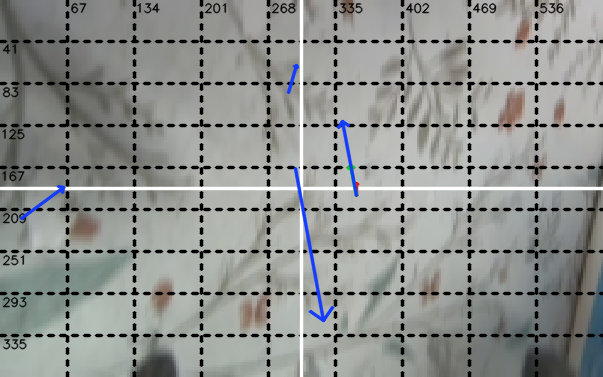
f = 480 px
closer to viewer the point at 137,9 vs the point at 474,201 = point at 137,9
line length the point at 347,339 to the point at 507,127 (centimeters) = 10.3
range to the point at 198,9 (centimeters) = 11.0
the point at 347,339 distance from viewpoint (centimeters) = 19.7
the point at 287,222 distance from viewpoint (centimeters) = 15.4
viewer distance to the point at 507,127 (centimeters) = 19.7
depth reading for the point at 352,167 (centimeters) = 15.8
